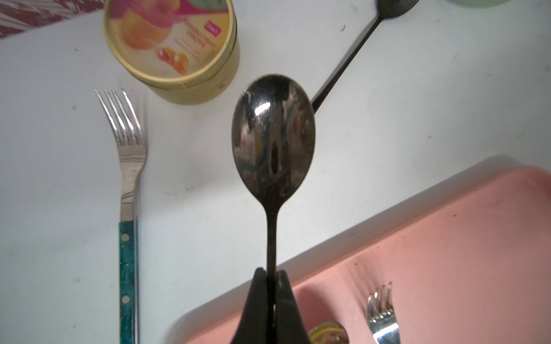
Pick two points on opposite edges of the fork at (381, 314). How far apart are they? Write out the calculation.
Real size ≈ 2.5 cm
Opposite edges: (366, 317), (394, 313)
Apparent size = √((394 - 366)² + (317 - 313)²) = 28 px
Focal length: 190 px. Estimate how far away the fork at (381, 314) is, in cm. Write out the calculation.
Depth = focal length × real size / apparent size = 190 × 2.5 / 28 = 17.0 cm
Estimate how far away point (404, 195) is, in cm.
18.1
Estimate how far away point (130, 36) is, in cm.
14.2
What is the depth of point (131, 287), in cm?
15.8
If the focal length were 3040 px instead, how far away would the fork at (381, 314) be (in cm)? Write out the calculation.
Depth = focal length × real size / apparent size = 3040 × 2.5 / 28 = 271.4 cm
